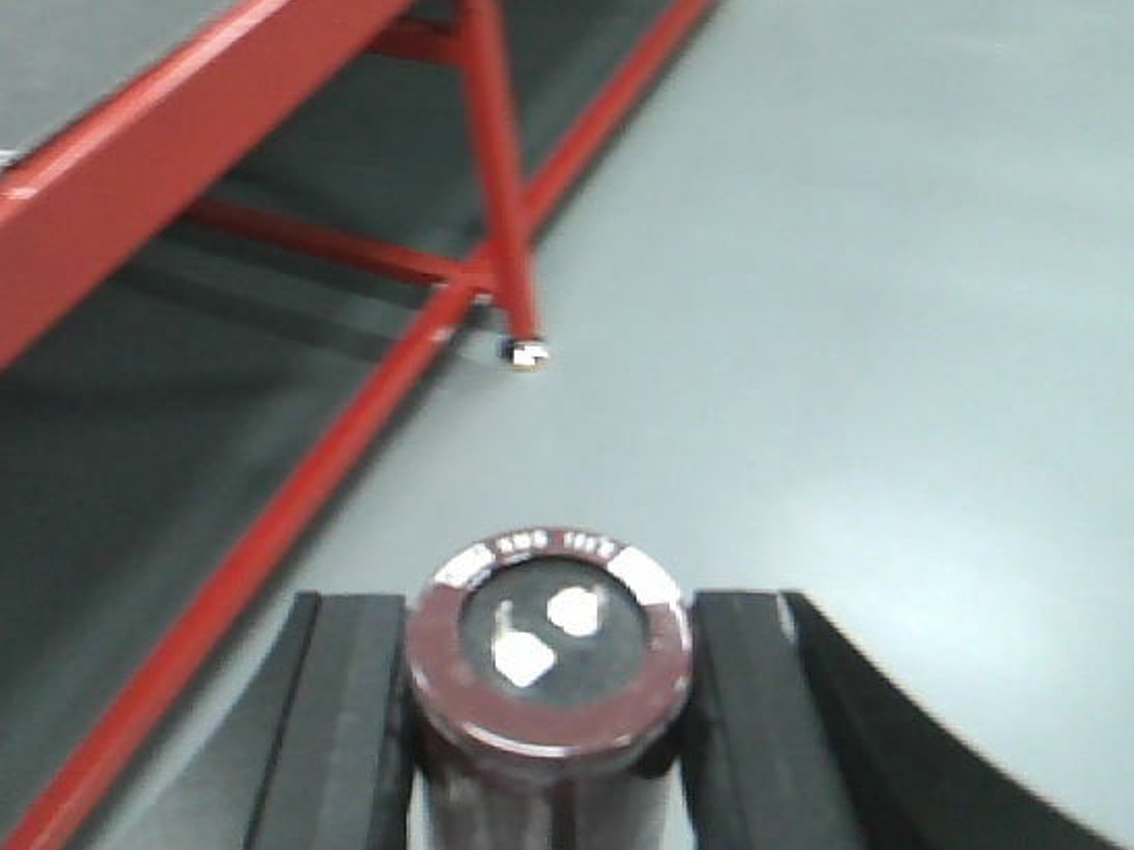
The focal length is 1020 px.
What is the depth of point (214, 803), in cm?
9.3
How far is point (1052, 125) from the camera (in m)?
1.933
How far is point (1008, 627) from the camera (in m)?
1.246
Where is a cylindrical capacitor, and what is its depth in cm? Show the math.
Pixel: (550, 635)
Opposite edges: (426, 724), (668, 724)
Size in the image = 668 - 426 = 242 px
True size ≈ 2.5 cm
Distance from the camera = focal length × true size / size in the image = 1020 × 2.5 / 242 = 10.5 cm
